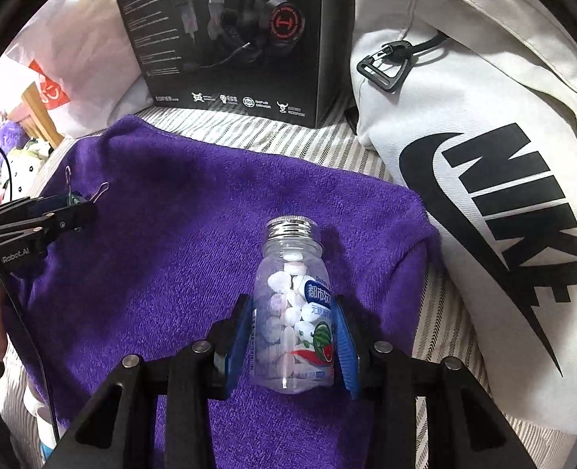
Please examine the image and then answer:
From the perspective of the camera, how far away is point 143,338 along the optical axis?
0.114 metres

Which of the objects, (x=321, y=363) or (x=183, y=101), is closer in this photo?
(x=321, y=363)

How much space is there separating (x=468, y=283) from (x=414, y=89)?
0.350 ft

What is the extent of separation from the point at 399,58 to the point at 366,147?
3.05 inches

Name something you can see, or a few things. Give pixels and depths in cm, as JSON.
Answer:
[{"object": "black plastic clip", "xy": [400, 52], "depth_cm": 9.9}, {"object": "watermelon label", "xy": [323, 340], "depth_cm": 8.7}]

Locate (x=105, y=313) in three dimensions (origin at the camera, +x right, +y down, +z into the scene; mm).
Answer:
(-124, 52, 120)

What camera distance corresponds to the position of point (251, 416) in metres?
0.095

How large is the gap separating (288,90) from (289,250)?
0.141m

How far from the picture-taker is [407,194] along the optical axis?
0.112m

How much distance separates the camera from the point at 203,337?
11.5cm

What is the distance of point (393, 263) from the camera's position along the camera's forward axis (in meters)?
0.105

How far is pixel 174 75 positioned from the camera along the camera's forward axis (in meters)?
0.185

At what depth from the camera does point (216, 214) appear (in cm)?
14.9

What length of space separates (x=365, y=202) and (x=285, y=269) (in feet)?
0.179

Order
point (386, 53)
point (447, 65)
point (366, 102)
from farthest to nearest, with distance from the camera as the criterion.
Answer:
point (366, 102) → point (386, 53) → point (447, 65)

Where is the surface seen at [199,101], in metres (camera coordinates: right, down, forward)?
(-0.093, -0.140, 0.211)

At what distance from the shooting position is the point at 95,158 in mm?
161

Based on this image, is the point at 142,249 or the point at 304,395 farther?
the point at 142,249
